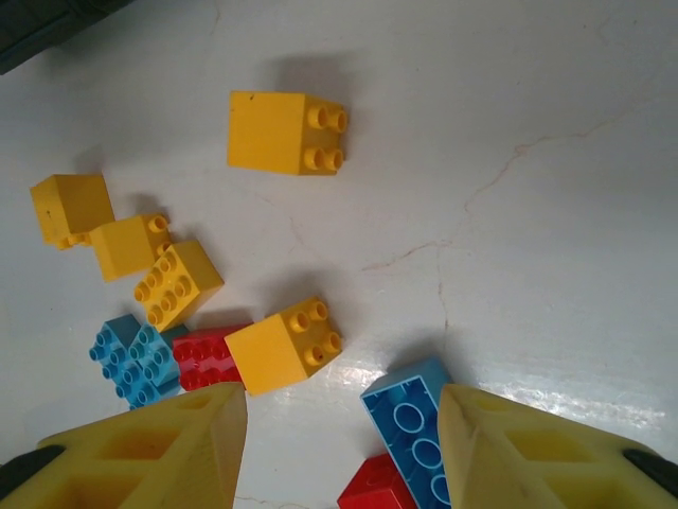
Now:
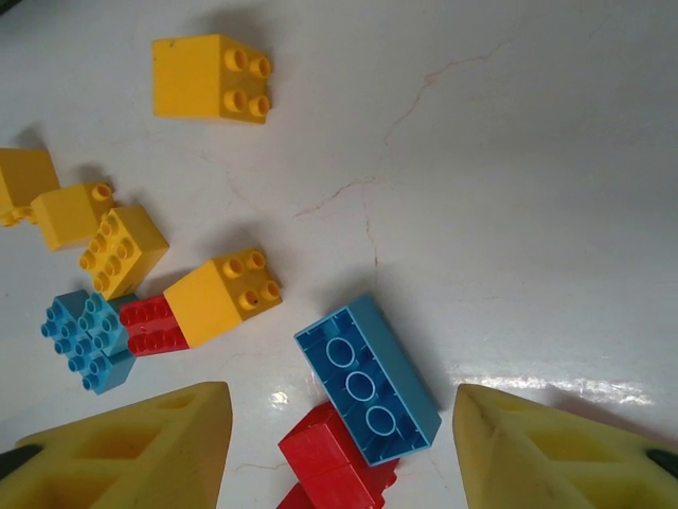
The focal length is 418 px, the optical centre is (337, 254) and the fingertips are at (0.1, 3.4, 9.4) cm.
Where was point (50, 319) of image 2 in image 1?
[99, 344]
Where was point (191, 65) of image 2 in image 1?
[272, 120]
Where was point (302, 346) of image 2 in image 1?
[368, 407]
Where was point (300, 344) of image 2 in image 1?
[366, 404]
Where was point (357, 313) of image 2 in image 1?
[428, 380]
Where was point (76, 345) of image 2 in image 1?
[125, 372]
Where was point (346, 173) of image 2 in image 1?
[421, 234]
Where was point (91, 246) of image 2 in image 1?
[147, 279]
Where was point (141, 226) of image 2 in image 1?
[198, 263]
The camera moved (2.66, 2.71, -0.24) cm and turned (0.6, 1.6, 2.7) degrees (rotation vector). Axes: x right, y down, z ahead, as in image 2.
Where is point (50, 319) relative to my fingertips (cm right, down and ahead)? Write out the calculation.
Match in image 1: (99, 344)
Lens distortion: small
Corrected for the turn = (99, 344) rotated by (-0.6, -1.6, -2.7) degrees = (87, 362)
Shift in y = 362 - 319 = 43 px
Pixels from centre = 362 - 254 = 108 px
Depth = (focal length * move down - pixels from centre * move ahead) / shift = (418 * 2.71 - 108 * (-0.24)) / 43 = (1132.78 - (-25.92)) / 43 = 1158.7 / 43 = 26.9 cm
Right of the camera ~ -18.7 cm
Down from the camera ~ 4.3 cm
Offset = (right, down, depth) - fingertips = (-18.7, 4.3, 26.9) - (0.1, 3.4, 9.4) = (-18.8, 0.9, 17.5) cm
Would the fingertips close on that exact spot? no
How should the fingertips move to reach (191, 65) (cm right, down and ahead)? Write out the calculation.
Match in image 1: (272, 120)
Lens distortion: small
Corrected for the turn = (272, 120) rotated by (-0.6, -1.6, -2.7) degrees = (254, 128)
Shift in x = 254 - 191 = 63 px
Pixels from centre = 254 - 337 = -83 px
Depth = (focal length * move right - pixels from centre * move ahead) / shift = (418 * 2.66 - (-83) * (-0.24)) / 63 = (1111.88 - 19.92) / 63 = 1091.96 / 63 = 17.3 cm
Right of the camera = (x - centre x) * depth / focal length = (191 - 337) * 17.3 / 418 = -6.0 cm
Down from the camera = (y - centre y) * depth / focal length = (65 - 254) * 17.3 / 418 = -7.8 cm
Offset = (right, down, depth) - fingertips = (-6.0, -7.8, 17.3) - (0.1, 3.4, 9.4) = (-6.1, -11.2, 7.9) cm
Would the fingertips close on that exact spot? no
